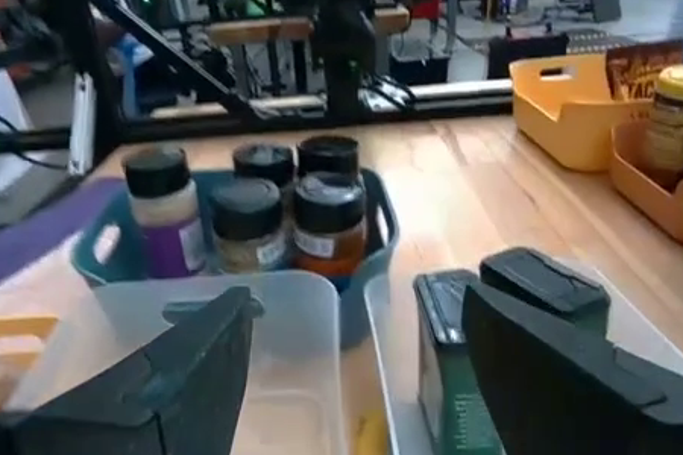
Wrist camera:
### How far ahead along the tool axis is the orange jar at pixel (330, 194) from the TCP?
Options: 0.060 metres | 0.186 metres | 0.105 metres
0.186 metres

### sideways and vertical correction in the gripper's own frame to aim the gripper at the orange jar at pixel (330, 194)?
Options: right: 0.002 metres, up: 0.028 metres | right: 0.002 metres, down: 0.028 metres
right: 0.002 metres, down: 0.028 metres

